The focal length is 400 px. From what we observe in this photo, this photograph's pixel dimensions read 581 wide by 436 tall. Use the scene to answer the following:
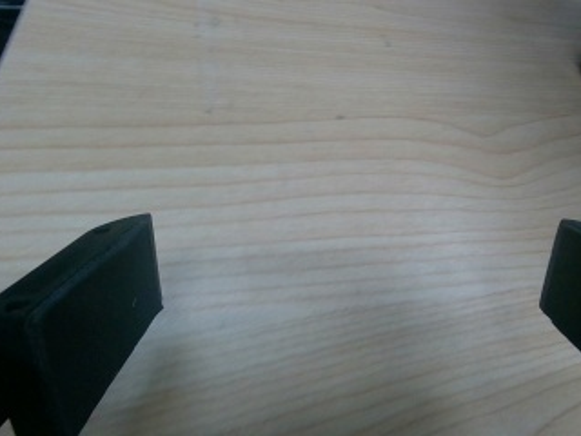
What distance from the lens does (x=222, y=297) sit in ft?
0.40

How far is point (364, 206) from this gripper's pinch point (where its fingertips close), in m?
0.04

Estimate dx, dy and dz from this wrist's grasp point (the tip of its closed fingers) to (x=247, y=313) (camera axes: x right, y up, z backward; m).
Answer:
(-0.029, -0.021, -0.007)

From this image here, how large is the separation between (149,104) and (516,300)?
0.519ft

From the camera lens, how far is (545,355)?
12.1 centimetres

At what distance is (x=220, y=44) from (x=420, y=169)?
113 mm

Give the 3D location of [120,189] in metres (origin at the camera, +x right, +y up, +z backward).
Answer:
(-0.058, 0.010, -0.140)

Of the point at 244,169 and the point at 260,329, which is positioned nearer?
the point at 260,329

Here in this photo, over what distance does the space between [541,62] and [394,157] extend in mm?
131

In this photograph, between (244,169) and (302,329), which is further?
(244,169)

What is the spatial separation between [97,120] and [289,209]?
0.08 metres

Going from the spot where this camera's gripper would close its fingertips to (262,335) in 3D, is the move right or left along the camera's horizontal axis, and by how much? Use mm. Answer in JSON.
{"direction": "left", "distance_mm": 25}

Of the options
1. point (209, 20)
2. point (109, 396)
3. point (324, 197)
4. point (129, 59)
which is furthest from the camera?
point (209, 20)

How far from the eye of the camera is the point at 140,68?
0.18m

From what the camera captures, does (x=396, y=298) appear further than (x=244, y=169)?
No

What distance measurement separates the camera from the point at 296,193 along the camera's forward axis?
0.481 ft

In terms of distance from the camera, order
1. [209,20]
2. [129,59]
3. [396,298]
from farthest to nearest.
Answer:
[209,20]
[129,59]
[396,298]

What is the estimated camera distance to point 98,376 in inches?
2.76

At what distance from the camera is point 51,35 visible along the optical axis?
0.602 ft

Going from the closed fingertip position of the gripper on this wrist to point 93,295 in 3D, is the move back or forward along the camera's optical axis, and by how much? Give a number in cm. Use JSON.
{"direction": "back", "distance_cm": 4.4}

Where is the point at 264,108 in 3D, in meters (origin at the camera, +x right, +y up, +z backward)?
(-0.011, 0.047, -0.170)

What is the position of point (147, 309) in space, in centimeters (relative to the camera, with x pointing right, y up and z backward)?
(-3.0, -2.0, -8.7)

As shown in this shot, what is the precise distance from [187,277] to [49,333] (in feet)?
0.22

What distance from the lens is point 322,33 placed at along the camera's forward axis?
0.21 meters

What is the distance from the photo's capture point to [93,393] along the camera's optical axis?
6.9 cm

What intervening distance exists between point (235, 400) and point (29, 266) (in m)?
0.07

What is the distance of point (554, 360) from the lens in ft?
0.39
